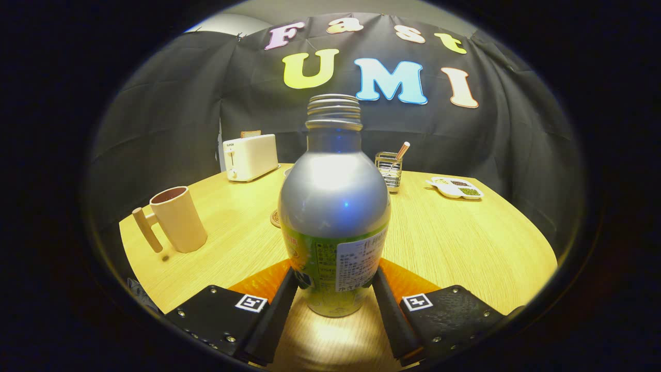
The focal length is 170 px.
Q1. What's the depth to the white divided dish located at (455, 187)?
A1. Its depth is about 404 millimetres.

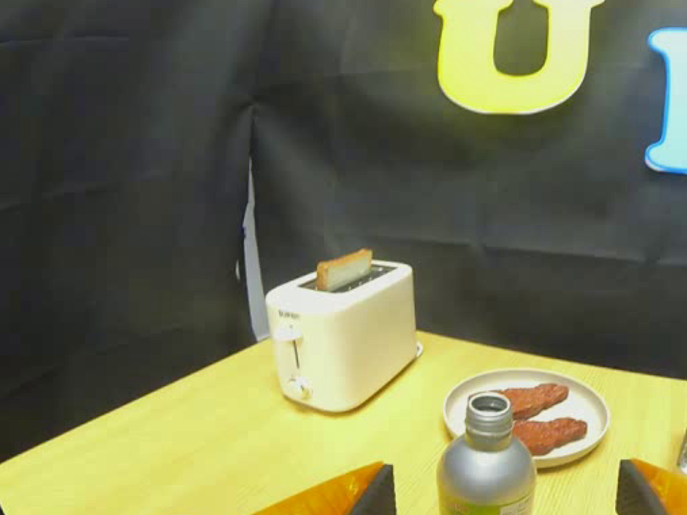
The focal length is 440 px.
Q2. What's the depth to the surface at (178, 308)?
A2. Its depth is about 1124 millimetres.

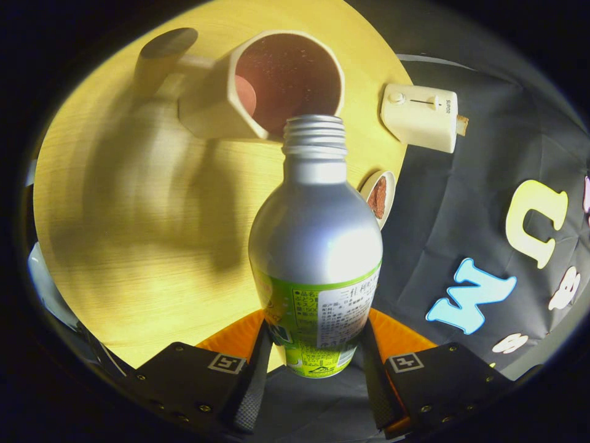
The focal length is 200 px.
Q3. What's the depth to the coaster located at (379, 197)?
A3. Its depth is about 472 millimetres.

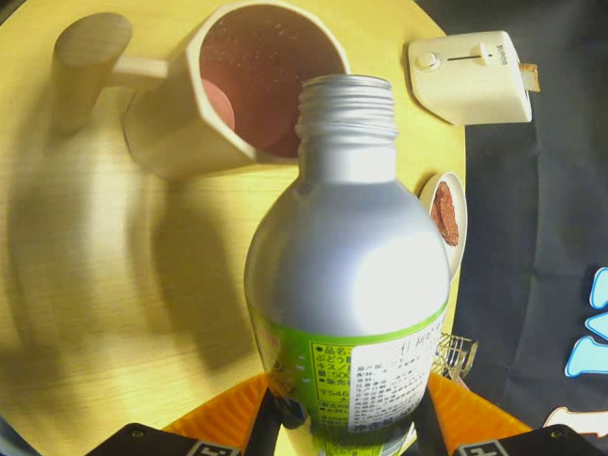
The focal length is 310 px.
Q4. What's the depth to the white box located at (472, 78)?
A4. Its depth is about 338 millimetres.

